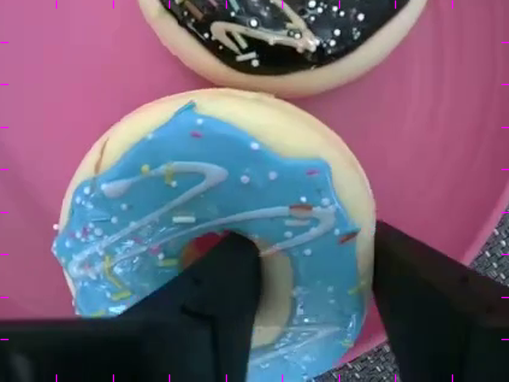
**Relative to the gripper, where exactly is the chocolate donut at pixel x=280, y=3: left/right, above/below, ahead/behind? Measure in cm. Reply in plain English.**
To touch the chocolate donut at pixel x=280, y=3, the robot must shift its gripper 0.9 cm left, 6.0 cm up and 0.4 cm forward.

